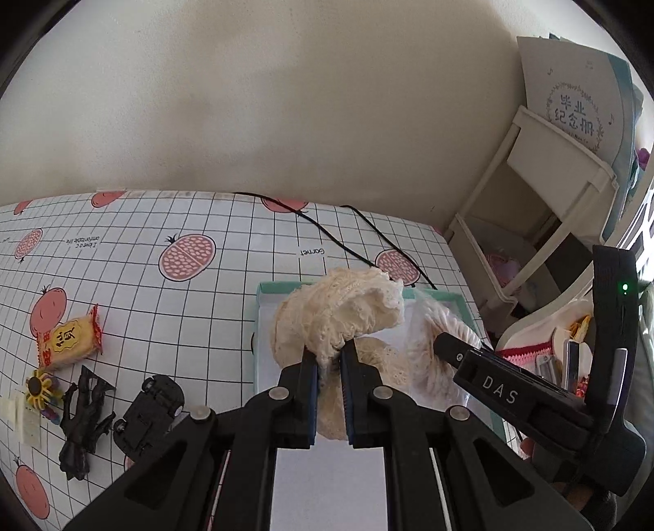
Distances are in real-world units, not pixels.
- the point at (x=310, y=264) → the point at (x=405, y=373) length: 17.8 centimeters
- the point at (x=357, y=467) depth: 16.2 centimeters
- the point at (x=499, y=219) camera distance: 45.8 centimeters
